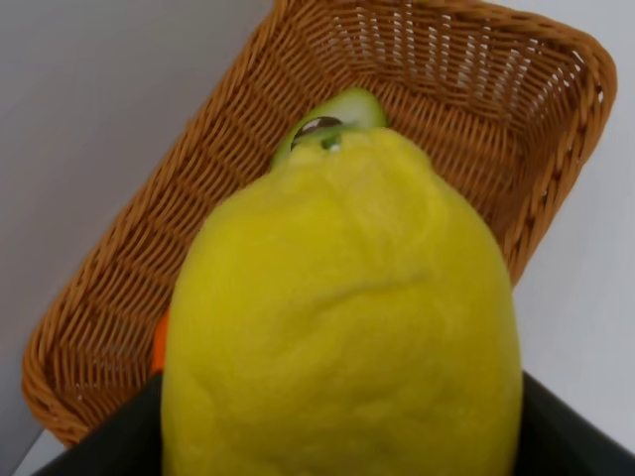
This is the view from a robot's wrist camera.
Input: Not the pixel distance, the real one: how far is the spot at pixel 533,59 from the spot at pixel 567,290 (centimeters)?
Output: 12.7
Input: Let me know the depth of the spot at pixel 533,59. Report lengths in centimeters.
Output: 33.5
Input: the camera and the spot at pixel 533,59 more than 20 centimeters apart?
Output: yep
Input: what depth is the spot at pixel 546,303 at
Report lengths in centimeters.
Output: 32.4
